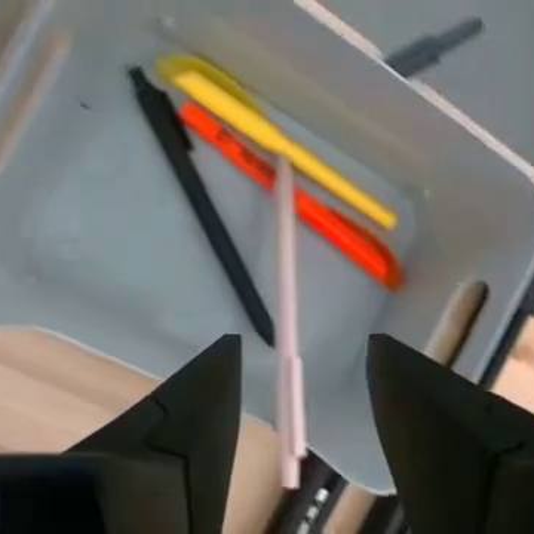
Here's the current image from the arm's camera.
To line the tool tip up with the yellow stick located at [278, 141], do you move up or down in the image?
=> Go up.
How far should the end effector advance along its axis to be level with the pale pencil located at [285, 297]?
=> Around 11.6 centimeters forward.
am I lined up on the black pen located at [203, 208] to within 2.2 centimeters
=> No.
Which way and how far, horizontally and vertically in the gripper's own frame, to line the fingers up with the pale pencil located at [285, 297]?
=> The gripper should go 0.2 centimeters to the left and 3.7 centimeters down.
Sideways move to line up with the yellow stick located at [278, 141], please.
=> 0.5 centimeters to the left or so.
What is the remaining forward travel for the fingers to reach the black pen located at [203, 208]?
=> 12.6 centimeters from the fingertips.
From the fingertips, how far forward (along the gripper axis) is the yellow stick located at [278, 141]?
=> 13.8 centimeters.
